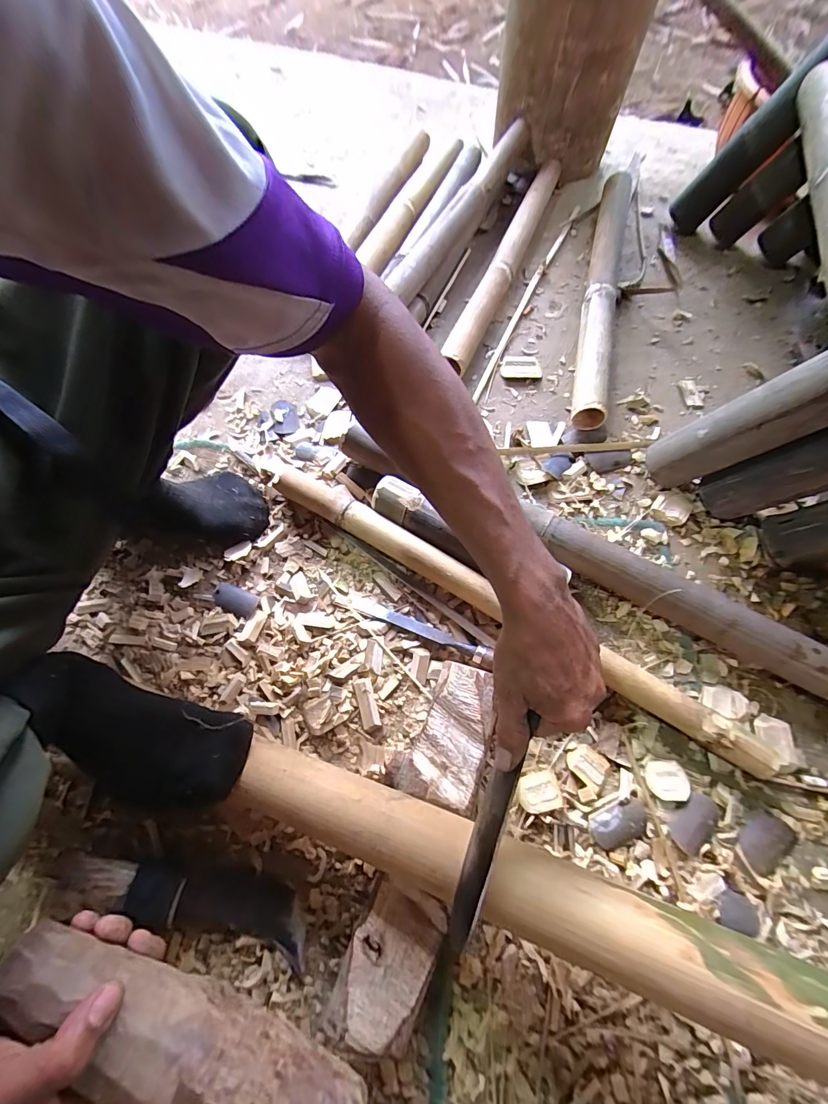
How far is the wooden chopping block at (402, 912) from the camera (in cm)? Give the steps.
Edges: (460, 664), (362, 1058)
Actual size ≈ 40.6 cm
Size in the image = sqrt((460 - 362)^2 + (1058 - 664)^2) = 406 px
Focal length ≈ 410 px
Distance = focal length * actual size / size in the image = 410 * 40.6 / 406 = 41.0 cm
